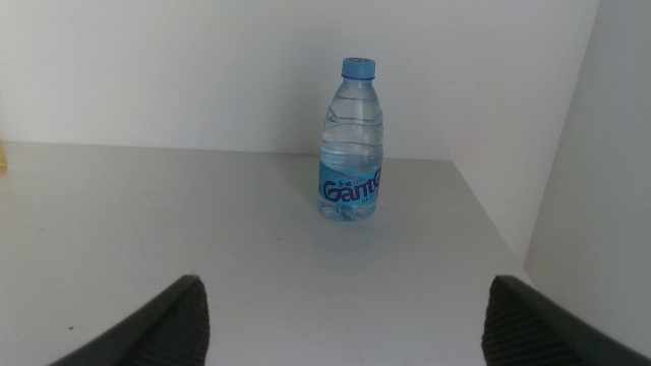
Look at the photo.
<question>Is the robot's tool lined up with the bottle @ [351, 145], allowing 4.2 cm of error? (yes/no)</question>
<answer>no</answer>
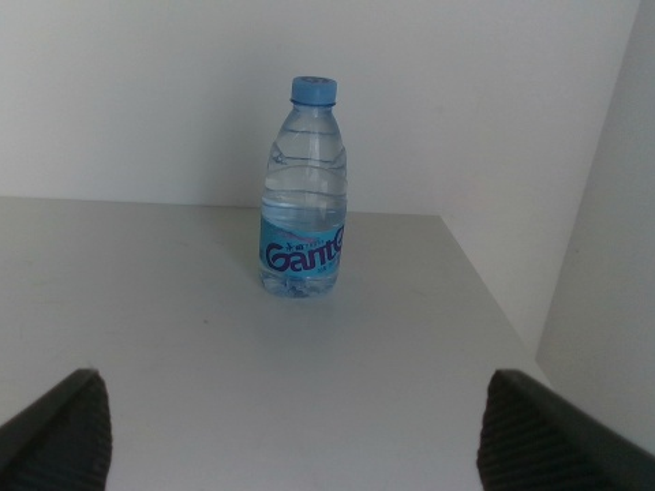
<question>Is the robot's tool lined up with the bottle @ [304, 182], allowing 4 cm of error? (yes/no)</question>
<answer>no</answer>
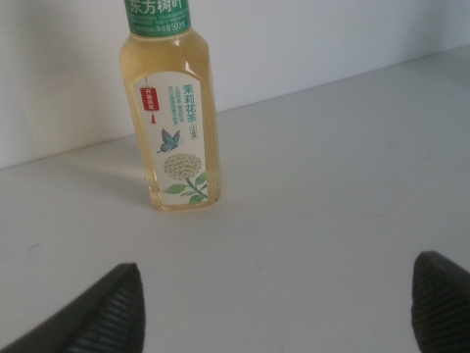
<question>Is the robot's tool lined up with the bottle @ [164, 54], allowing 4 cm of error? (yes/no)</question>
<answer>no</answer>
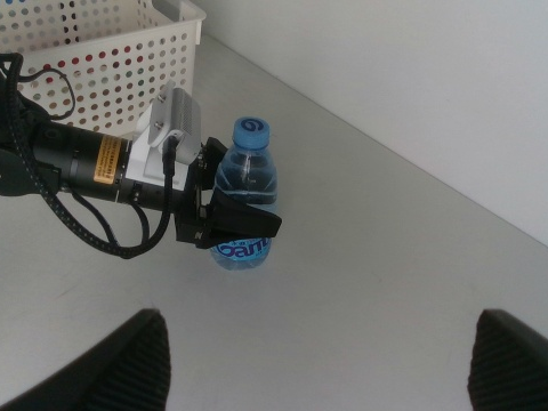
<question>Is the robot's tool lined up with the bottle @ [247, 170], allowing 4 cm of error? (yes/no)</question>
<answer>no</answer>
